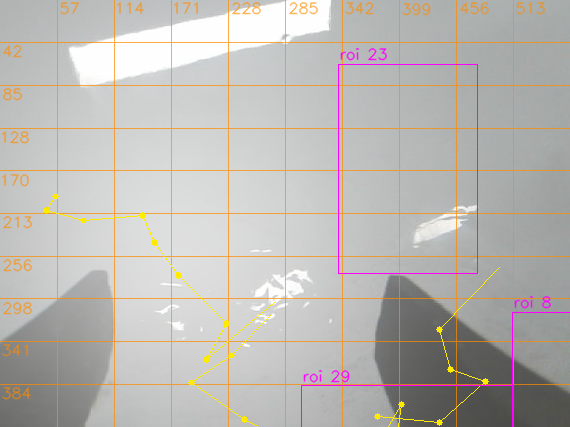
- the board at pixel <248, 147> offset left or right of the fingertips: 0.3 centimeters right.
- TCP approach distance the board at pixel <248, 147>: 13.5 centimeters.
